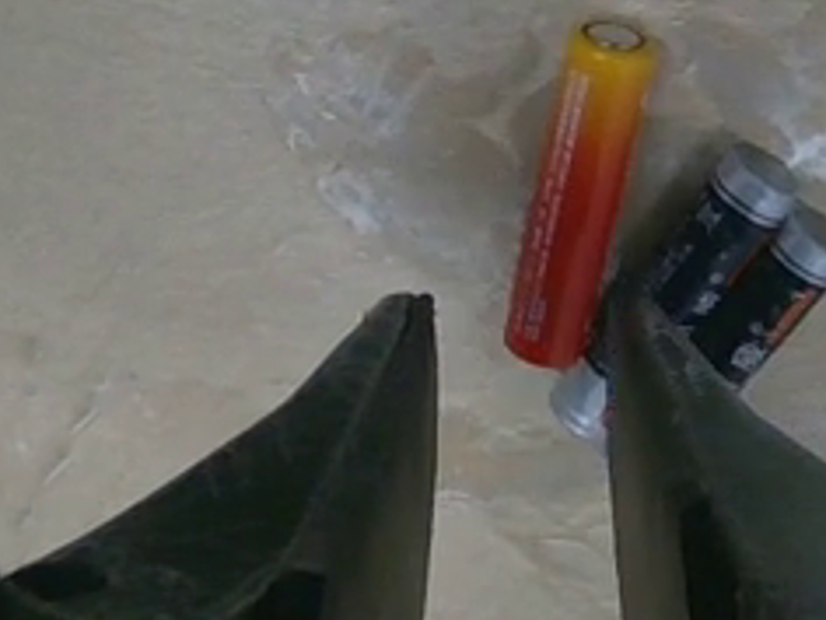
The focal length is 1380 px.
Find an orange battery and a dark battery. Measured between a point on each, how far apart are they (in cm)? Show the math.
Orange battery: at (610, 57), depth ≈ 15.3 cm
Dark battery: at (810, 250), depth ≈ 16.2 cm
Difference in the image plane ≈ 3.2 cm
Depth difference = 16.2 − 15.3 = 0.9 cm
Total distance = √(difference in the image plane² + depth difference²) = √(3.2² + 0.9²) = 3.3 cm
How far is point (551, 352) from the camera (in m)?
0.170
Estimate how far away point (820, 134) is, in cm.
16.2
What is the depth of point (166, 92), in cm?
16.6
